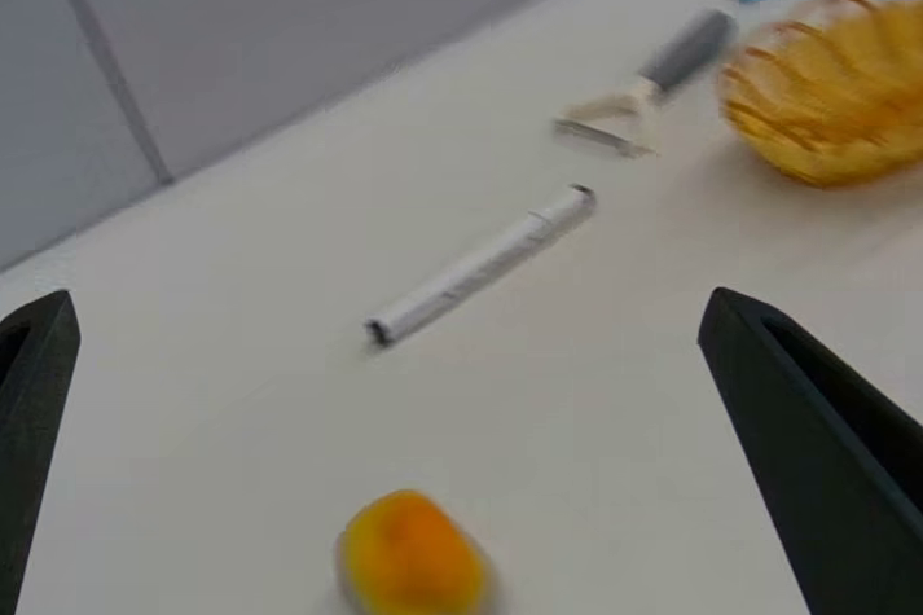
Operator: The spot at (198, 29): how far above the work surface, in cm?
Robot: Its height is 9.4cm.
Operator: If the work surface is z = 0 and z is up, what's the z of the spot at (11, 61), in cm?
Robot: Its height is 12.8cm.
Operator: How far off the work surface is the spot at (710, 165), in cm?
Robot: Its height is 0.0cm.
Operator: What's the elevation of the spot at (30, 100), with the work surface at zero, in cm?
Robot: Its height is 10.1cm.
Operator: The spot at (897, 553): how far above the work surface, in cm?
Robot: Its height is 22.9cm.
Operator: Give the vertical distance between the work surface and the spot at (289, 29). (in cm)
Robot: Its height is 6.5cm.
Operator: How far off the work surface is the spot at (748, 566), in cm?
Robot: Its height is 0.0cm.
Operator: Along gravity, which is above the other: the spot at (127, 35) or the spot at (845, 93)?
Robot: It's the spot at (127, 35).
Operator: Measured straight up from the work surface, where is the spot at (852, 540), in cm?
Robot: Its height is 22.4cm.
